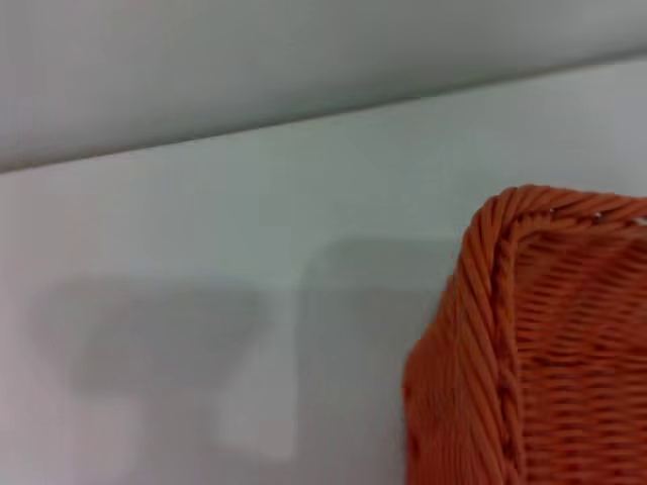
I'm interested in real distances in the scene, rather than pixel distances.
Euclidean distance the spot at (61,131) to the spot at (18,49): 6cm.
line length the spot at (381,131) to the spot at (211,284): 14cm.
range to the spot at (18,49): 27cm.
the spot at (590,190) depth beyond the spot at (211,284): 7cm.
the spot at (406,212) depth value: 35cm.
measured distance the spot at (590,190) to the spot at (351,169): 15cm.
